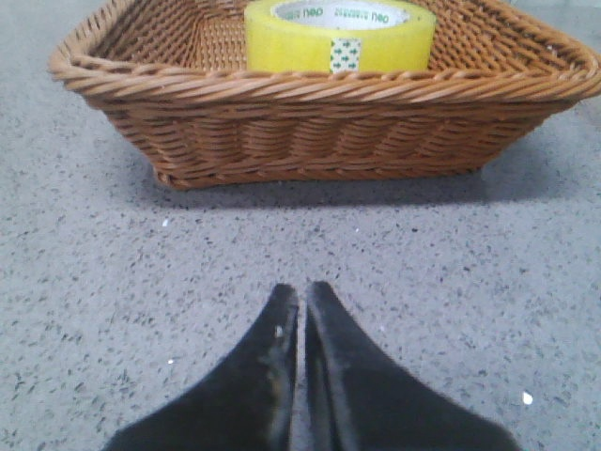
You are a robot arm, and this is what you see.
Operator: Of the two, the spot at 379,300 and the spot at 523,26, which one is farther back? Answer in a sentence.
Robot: The spot at 523,26 is further away.
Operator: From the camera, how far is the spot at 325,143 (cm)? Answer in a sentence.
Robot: It's 21.4 cm away.
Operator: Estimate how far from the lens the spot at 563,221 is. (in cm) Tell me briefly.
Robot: Approximately 22.4 cm.
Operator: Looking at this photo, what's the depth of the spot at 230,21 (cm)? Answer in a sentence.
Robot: The camera is 44.5 cm from the spot at 230,21.
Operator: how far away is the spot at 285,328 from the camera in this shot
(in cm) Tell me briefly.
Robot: 8.7 cm.
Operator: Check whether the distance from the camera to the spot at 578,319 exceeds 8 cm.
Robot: Yes.
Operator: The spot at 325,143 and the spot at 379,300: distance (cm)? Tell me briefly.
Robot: Approximately 7.7 cm.
